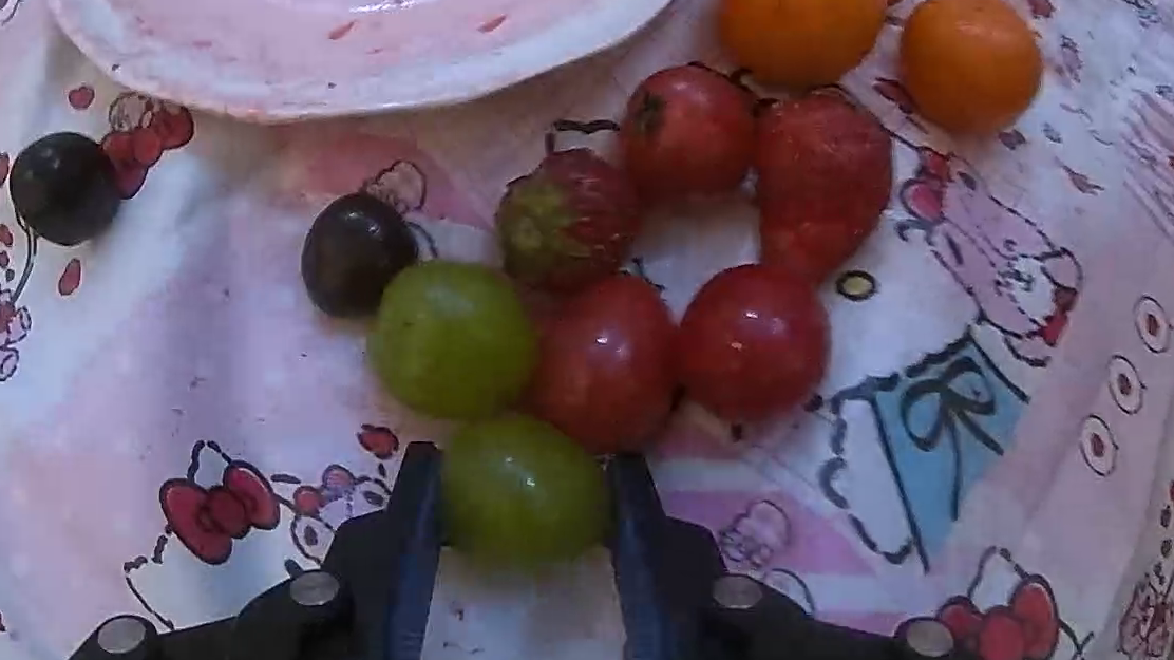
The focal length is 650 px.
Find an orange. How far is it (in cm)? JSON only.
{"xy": [802, 3], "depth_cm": 13.1}
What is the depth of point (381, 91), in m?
0.123
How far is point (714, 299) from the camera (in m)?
0.115
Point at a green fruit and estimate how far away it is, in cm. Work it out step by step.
Pixel: (451, 342)
Opposite edges: (372, 330), (537, 350)
Apparent span = √((537 - 372)² + (350 - 330)²) = 166 px
Real span ≈ 3.1 cm
Depth = focal length · real span / apparent span = 650 · 3.1 / 166 = 12.1 cm
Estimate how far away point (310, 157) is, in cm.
13.8
